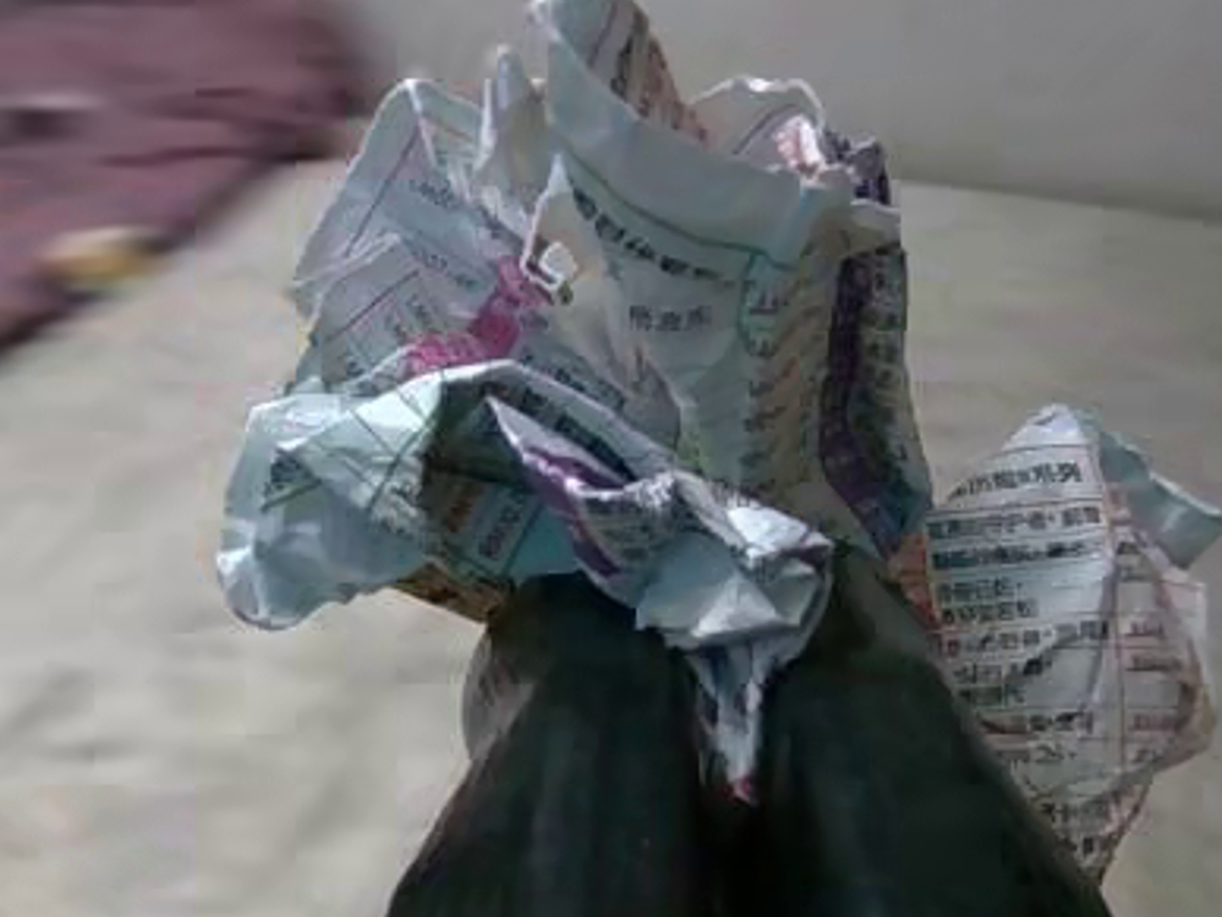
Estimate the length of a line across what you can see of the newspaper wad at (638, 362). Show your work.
True size: about 8.6 cm
Endpoints: (309, 246), (1194, 558)
Apparent size = sqrt((1194 - 309)^2 + (558 - 246)^2) = 938 px
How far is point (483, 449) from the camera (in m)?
0.082
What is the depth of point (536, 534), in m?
0.083
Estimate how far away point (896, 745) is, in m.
0.066
